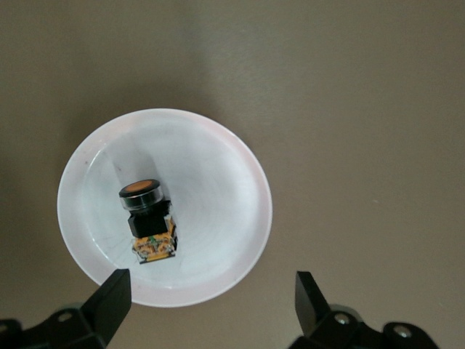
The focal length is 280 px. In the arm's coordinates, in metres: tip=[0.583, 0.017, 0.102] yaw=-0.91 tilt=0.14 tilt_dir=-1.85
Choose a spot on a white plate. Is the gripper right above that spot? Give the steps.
White plate: pixel (212, 177)
Going straight down, the gripper lands at: (212, 214)
Offset right in the picture ≈ 0.002 m
Offset up in the picture ≈ 0.035 m
Picture right, in the arm's axes = (cos(yaw), sin(yaw)) = (cos(-0.91), sin(-0.91)) = (0.614, -0.790)
Picture up, in the arm's axes = (-sin(yaw), cos(yaw)) = (0.790, 0.614)
Move = offset right * picture right + offset up * picture up = 0.002 * (0.614, -0.790) + 0.035 * (0.790, 0.614) = (0.029, 0.020) m
New position = tip + move = (0.583, 0.017) + (0.029, 0.020) = (0.612, 0.037) m
Distance to move = sqrt(0.029^2 + 0.020^2) = 0.035 m
Lined up (within 0.02 m)? 0.035 >= 0.02, so no
